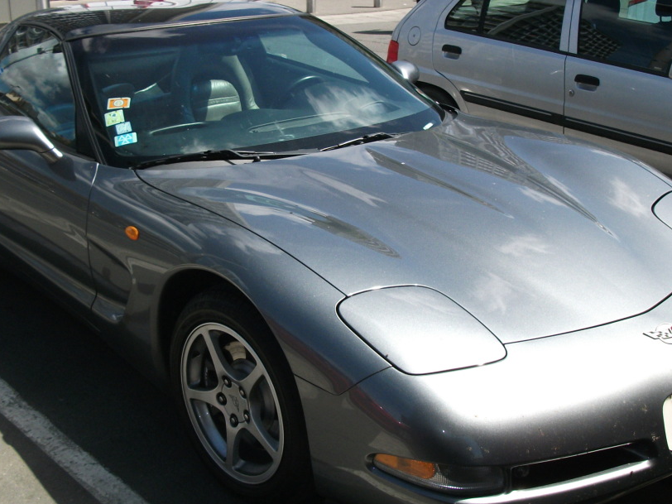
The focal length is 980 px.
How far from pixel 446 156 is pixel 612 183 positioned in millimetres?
641

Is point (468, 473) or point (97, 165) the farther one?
point (97, 165)

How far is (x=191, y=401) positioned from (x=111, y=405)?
74 centimetres

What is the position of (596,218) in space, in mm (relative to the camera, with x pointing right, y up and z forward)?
(904, 115, 3378)

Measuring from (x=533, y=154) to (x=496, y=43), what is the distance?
2645 mm

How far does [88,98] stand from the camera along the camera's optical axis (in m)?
3.92

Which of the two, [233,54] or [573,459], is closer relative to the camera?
[573,459]

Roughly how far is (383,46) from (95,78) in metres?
9.69

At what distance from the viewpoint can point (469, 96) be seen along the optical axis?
652 cm

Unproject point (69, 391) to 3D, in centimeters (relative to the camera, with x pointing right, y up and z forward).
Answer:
(-110, -58, 407)

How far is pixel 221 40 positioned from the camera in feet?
14.0

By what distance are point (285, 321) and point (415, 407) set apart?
488 mm

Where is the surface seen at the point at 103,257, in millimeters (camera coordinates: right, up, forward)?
(-868, -22, 3686)

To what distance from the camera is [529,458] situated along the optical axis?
258 centimetres

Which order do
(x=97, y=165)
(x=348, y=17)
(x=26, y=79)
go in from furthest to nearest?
(x=348, y=17) > (x=26, y=79) > (x=97, y=165)

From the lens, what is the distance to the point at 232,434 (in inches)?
127

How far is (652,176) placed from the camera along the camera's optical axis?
3.85 metres

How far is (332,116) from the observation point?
13.5 ft

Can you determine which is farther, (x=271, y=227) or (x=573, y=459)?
(x=271, y=227)

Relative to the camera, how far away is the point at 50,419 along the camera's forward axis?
3.84 m

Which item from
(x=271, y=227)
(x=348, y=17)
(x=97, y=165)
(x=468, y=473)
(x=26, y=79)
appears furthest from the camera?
(x=348, y=17)

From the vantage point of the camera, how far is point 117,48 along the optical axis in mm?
4100

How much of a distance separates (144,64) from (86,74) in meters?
0.24
